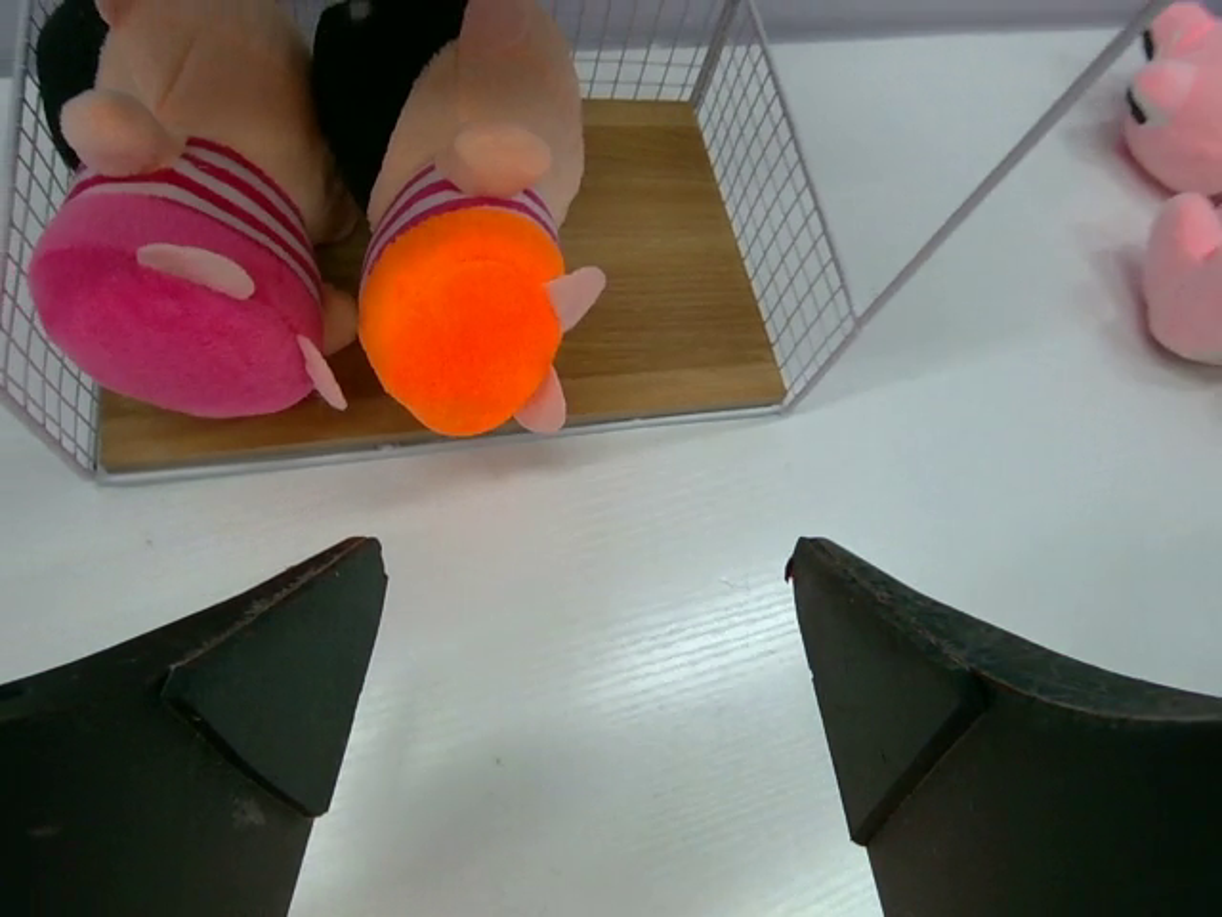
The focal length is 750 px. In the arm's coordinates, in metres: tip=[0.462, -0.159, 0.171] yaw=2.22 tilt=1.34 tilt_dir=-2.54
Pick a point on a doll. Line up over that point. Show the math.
Doll: pixel (468, 295)
Going straight down, the gripper lands at: (520, 685)
Error right in the picture ≈ -0.031 m
Error up in the picture ≈ 0.094 m
Picture right, in the arm's axes = (cos(yaw), sin(yaw)) = (cos(2.22), sin(2.22)) = (-0.605, 0.797)
Picture up, in the arm's axes = (-sin(yaw), cos(yaw)) = (-0.797, -0.605)
Move = error right × picture right + error up × picture up = -0.031 × (-0.605, 0.797) + 0.094 × (-0.797, -0.605) = (-0.056, -0.082) m
Target = tip + move = (0.462, -0.159) + (-0.056, -0.082) = (0.406, -0.241) m
Distance to move = √((-0.056)² + (-0.082)²) = 0.099 m
Lined up before moving (within 0.02 m)? 0.099 ≥ 0.02, so no
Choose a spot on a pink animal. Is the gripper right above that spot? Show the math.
Pink animal: pixel (176, 281)
Going straight down, the gripper lands at: (520, 685)
Error right in the picture ≈ -0.112 m
Error up in the picture ≈ 0.089 m
Picture right, in the arm's axes = (cos(yaw), sin(yaw)) = (cos(2.22), sin(2.22)) = (-0.605, 0.797)
Picture up, in the arm's axes = (-sin(yaw), cos(yaw)) = (-0.797, -0.605)
Move = error right × picture right + error up × picture up = -0.112 × (-0.605, 0.797) + 0.089 × (-0.797, -0.605) = (-0.003, -0.143) m
Target = tip + move = (0.462, -0.159) + (-0.003, -0.143) = (0.459, -0.302) m
Distance to move = √((-0.003)² + (-0.143)²) = 0.143 m
Lined up (within 0.02 m)? 0.143 ≥ 0.02, so no
